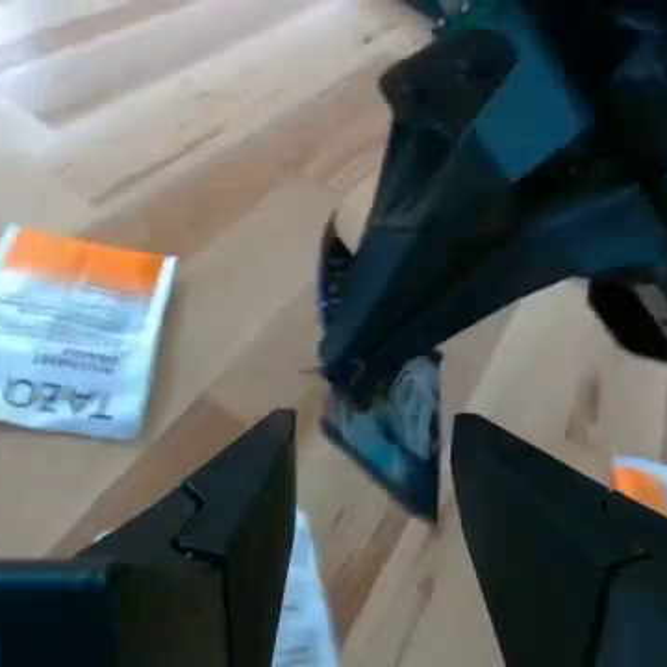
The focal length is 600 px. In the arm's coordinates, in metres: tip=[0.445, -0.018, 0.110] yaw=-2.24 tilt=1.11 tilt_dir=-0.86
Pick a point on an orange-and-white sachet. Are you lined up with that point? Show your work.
Orange-and-white sachet: pixel (54, 334)
Going straight down, the gripper lands at: (244, 609)
Offset right in the picture ≈ -0.078 m
Offset up in the picture ≈ 0.079 m
Picture right, in the arm's axes = (cos(yaw), sin(yaw)) = (cos(-2.24), sin(-2.24)) = (-0.620, -0.784)
Picture up, in the arm's axes = (-sin(yaw), cos(yaw)) = (0.784, -0.620)
Move = offset right × picture right + offset up × picture up = -0.078 × (-0.620, -0.784) + 0.079 × (0.784, -0.620) = (0.110, 0.012) m
Target = tip + move = (0.445, -0.018) + (0.110, 0.012) = (0.555, -0.006) m
Distance to move = √(0.110² + 0.012²) = 0.111 m
Lined up (within 0.02 m)? 0.111 ≥ 0.02, so no
